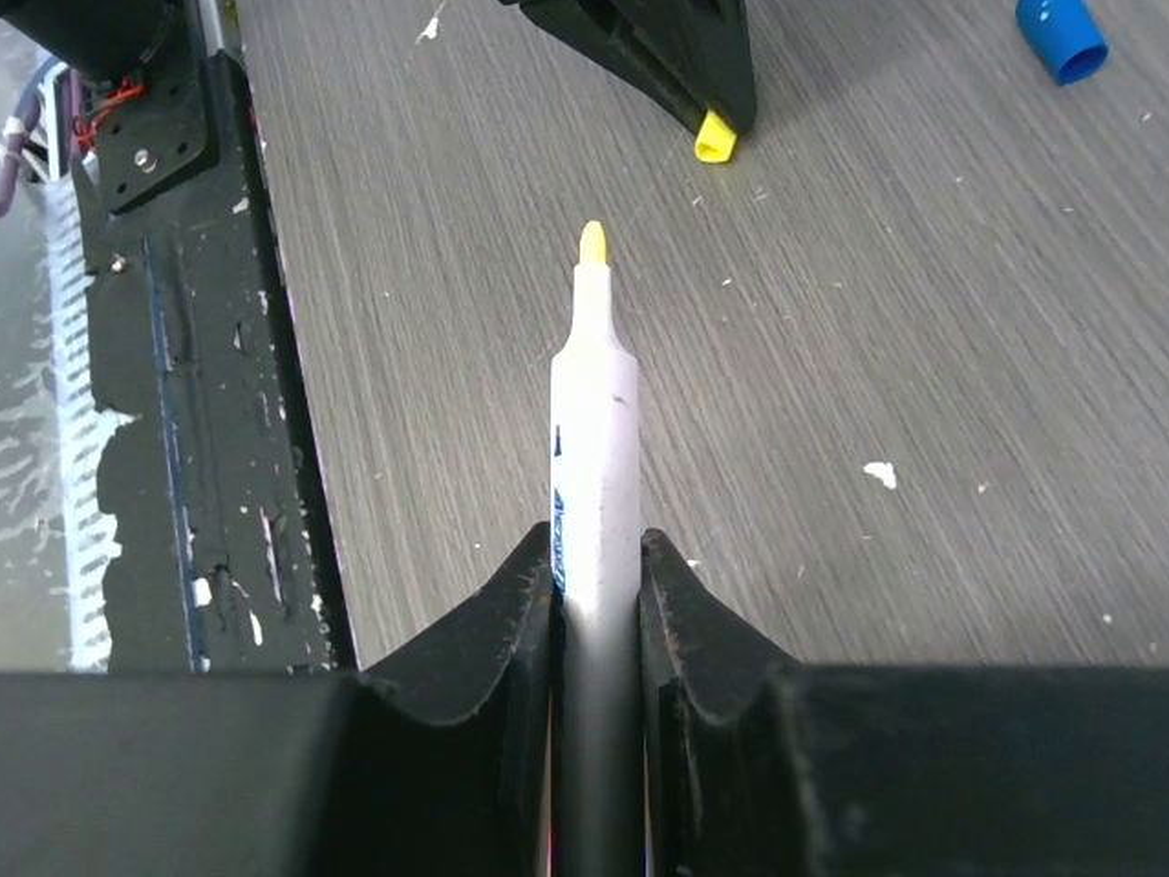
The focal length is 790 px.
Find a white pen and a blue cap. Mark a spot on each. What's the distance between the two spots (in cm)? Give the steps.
White pen: pixel (595, 392), depth ≈ 11.0 cm
Blue cap: pixel (1058, 52), depth ≈ 23.4 cm
Difference in the image plane ≈ 17.5 cm
Depth difference = 23.4 - 11.0 = 12.4 cm
Distance = √(difference in the image plane² + depth difference²) = √(17.5² + 12.4²) = 21.4 cm
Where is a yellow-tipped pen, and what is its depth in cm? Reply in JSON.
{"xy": [595, 253], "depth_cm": 12.0}
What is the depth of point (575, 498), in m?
0.11
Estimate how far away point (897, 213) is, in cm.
25.1
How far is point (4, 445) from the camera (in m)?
0.38
